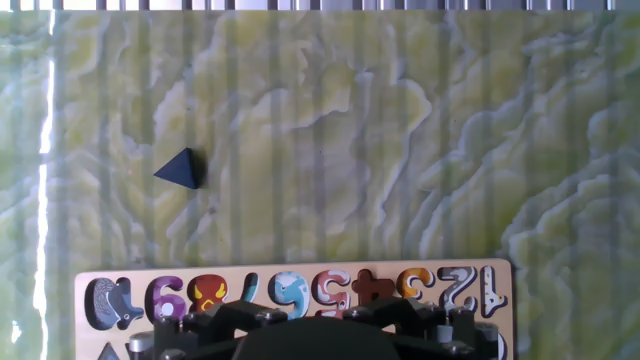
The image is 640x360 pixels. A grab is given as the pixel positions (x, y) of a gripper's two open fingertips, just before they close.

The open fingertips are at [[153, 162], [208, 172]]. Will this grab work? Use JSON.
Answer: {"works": false, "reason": "slips"}

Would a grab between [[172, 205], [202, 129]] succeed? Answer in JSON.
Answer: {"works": true}

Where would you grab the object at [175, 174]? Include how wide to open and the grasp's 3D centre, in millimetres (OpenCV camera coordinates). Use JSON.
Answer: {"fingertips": [[163, 189], [198, 145]], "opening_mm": 52, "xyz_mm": [-131, -8, 419]}

